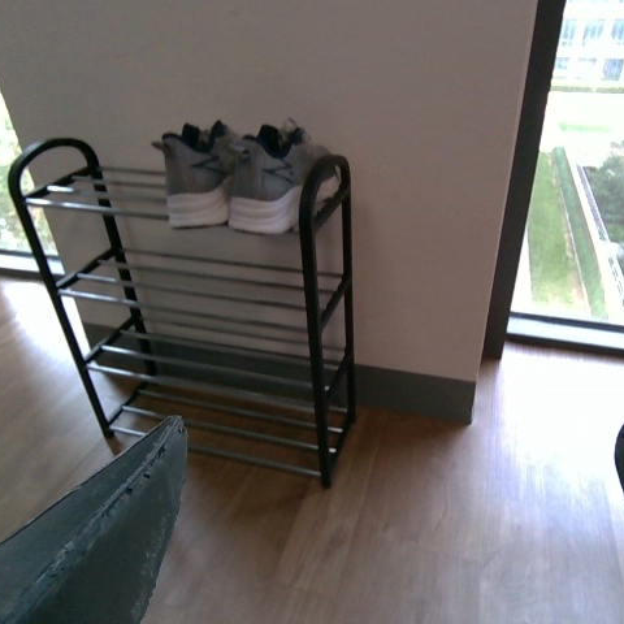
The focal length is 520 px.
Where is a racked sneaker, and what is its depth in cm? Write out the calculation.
Pixel: (198, 172)
Endpoints: (193, 126), (197, 225)
Size in the image = sqrt((197 - 193)^2 + (225 - 126)^2) = 99 px
Actual size: about 13.8 cm
Depth = focal length * actual size / size in the image = 520 * 13.8 / 99 = 72.5 cm
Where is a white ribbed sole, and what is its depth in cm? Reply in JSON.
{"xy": [250, 215], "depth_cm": 68.7}
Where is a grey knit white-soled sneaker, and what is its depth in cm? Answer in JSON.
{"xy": [276, 159], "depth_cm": 66.8}
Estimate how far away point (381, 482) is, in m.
0.960
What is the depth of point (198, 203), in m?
0.695
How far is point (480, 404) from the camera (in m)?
1.125
